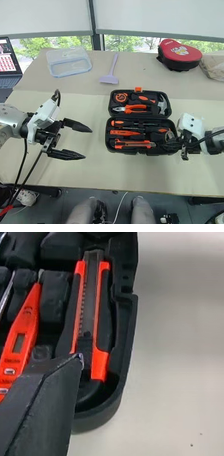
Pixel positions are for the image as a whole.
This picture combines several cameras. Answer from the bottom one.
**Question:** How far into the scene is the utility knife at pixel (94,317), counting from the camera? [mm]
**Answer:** Around 249 mm.

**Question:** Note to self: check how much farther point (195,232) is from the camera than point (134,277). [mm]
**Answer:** Around 74 mm.

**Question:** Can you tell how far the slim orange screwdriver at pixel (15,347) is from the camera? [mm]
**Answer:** Around 235 mm.

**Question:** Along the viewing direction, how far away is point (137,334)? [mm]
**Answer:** Around 265 mm.

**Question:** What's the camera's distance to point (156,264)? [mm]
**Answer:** Around 314 mm.

